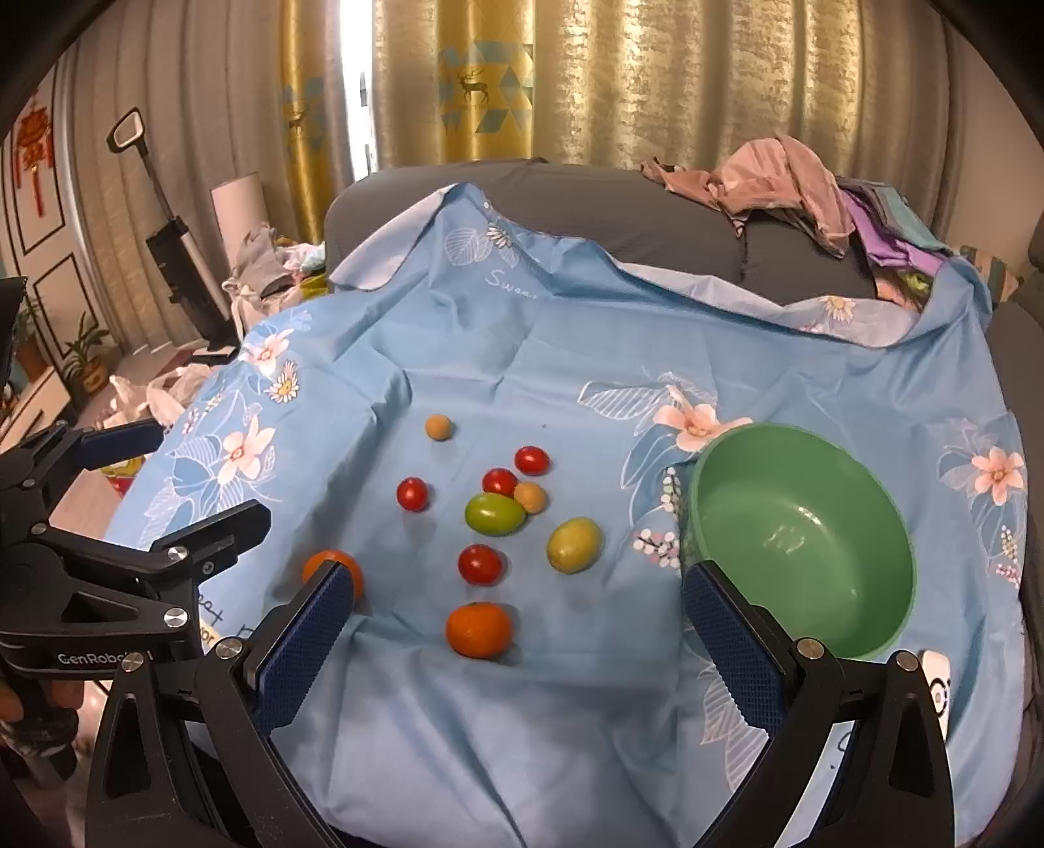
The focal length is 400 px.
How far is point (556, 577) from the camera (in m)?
0.284
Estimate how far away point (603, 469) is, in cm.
36.0
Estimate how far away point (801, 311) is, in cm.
47.9
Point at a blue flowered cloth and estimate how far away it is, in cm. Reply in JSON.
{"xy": [607, 731], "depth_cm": 19.4}
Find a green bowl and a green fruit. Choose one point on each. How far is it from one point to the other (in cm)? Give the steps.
Green bowl: pixel (799, 525), depth ≈ 29.4 cm
Green fruit: pixel (491, 513), depth ≈ 29.7 cm
Offset in the image plane ≈ 27.4 cm
Depth offset = 29.7 - 29.4 = 0.3 cm
Distance = √(offset in the image plane² + depth offset²) = √(27.4² + 0.3²) = 27.4 cm
